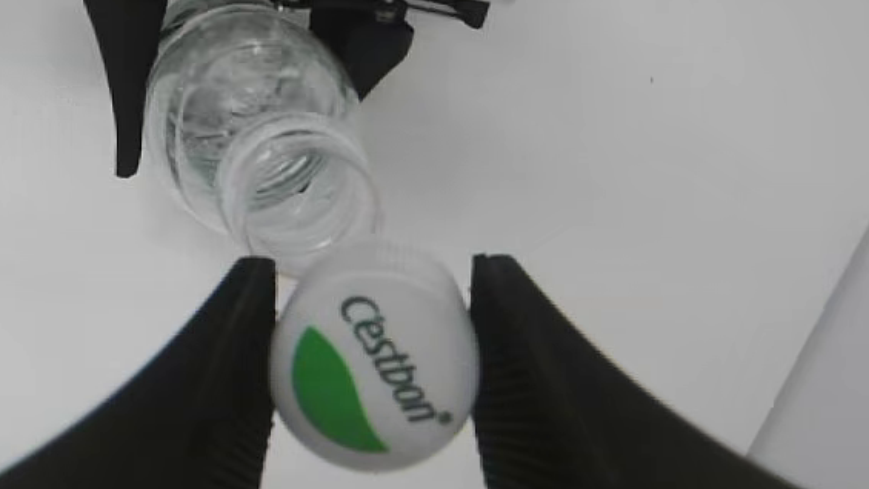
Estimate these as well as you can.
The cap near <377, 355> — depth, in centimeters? Roughly 10.3 cm from the viewpoint.
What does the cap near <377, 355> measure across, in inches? Just about 1.2 in.
